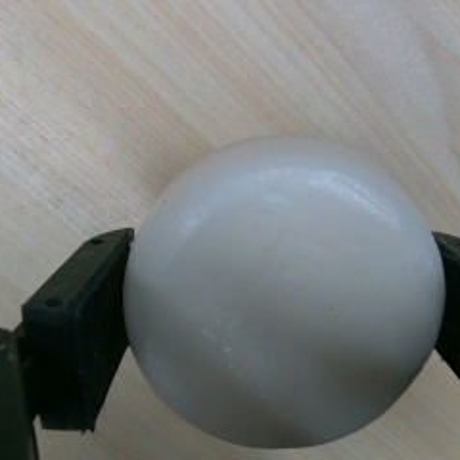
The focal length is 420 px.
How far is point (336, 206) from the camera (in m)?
0.074
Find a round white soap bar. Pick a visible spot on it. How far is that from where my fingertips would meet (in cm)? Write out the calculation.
Where the fingertips would meet: at (271, 261), depth ≈ 11.2 cm
Round white soap bar: at (286, 282), depth ≈ 7.6 cm
Ahead = object depth − fingertip depth = 7.6 − 11.2 = -3.6 cm
Right of the fingertips ≈ 0.0 cm
Down from the fingertips ≈ 0.1 cm
Total distance = √(ahead² + right² + down²) = √((-3.6)² + 0.0² + 0.1²) = 3.6 cm
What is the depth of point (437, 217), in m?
0.142
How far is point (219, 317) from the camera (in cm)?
7.9
